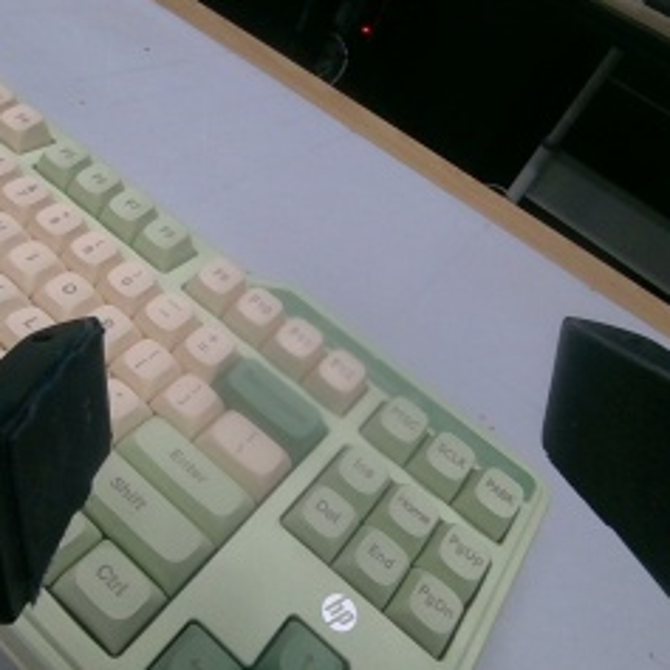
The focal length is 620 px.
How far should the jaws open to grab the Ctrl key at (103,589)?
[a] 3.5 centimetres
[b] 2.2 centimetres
b

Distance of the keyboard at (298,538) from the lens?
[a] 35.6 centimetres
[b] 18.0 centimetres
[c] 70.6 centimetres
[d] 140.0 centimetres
b

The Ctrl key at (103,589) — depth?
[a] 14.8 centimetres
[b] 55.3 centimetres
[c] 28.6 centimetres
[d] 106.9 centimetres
a

